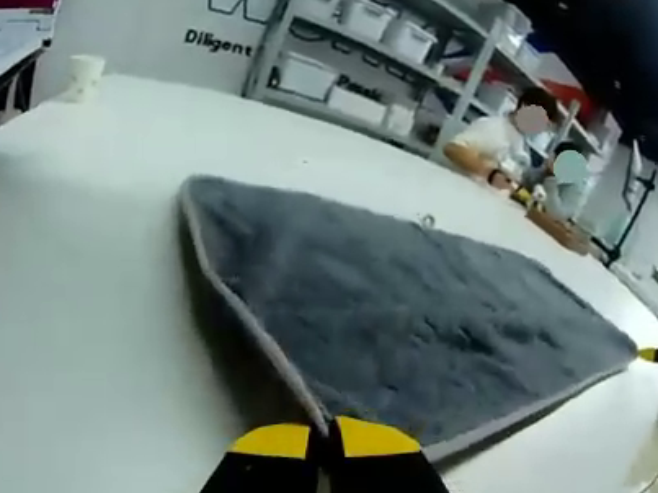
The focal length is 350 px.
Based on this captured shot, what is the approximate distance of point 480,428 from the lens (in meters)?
0.17

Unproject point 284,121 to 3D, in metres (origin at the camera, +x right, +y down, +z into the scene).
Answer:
(-0.116, -0.334, 0.879)

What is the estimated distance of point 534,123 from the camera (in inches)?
57.88

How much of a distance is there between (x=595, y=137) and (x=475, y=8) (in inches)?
105.10

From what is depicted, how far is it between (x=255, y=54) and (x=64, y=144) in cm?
245.2

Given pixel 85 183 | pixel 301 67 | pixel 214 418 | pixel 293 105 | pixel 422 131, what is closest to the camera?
pixel 214 418

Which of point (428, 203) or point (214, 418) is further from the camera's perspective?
point (428, 203)

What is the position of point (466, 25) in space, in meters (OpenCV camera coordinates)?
(1.073, -1.747, 2.159)

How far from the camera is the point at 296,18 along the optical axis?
2270mm

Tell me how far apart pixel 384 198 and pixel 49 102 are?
644 mm

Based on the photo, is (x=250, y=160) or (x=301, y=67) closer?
(x=250, y=160)

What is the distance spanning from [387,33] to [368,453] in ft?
8.60

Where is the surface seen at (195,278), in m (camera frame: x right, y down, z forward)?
(-0.090, 0.021, 0.221)

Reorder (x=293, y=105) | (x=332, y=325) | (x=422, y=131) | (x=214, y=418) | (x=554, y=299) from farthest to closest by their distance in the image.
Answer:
(x=422, y=131), (x=293, y=105), (x=554, y=299), (x=332, y=325), (x=214, y=418)

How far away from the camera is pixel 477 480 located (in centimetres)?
15.6

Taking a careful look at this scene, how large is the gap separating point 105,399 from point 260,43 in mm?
2762

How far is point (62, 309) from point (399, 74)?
3.22m

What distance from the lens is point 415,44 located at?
209.6cm

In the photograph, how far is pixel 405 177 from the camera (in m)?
0.81

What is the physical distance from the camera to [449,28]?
8.240 feet

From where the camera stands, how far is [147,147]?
389mm

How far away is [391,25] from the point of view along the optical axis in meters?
2.10

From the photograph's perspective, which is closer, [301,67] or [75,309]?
[75,309]
